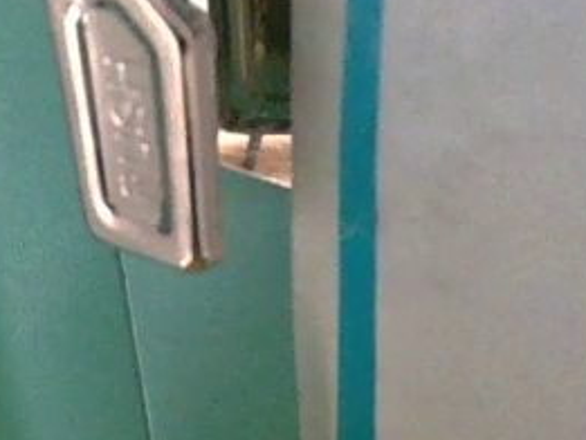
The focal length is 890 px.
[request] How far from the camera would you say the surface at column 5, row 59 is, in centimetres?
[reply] 6.2 centimetres
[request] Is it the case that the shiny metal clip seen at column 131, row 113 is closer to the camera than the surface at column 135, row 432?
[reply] yes
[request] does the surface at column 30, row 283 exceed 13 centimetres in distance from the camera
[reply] no
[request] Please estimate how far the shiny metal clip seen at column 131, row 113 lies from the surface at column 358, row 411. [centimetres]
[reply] 2.6 centimetres
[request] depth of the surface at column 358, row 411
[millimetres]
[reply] 63 millimetres
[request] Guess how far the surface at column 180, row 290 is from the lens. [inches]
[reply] 2.6 inches
